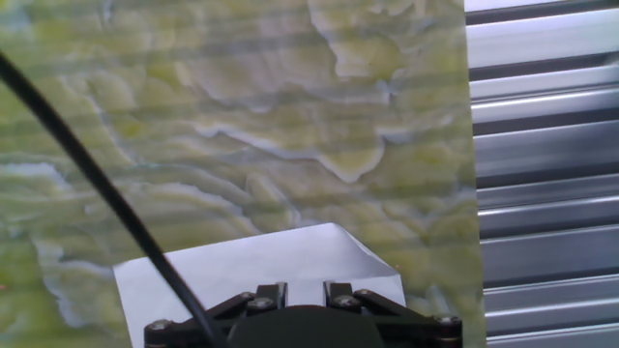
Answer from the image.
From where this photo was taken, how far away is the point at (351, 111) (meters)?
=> Approx. 0.321 meters.
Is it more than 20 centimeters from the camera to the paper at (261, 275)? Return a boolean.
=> True
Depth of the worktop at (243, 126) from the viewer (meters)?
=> Approx. 0.323 meters.
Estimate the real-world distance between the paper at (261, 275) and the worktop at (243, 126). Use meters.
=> Approx. 0.114 meters.
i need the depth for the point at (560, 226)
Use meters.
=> Approx. 0.329 meters.
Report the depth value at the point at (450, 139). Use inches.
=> Approx. 12.7 inches.
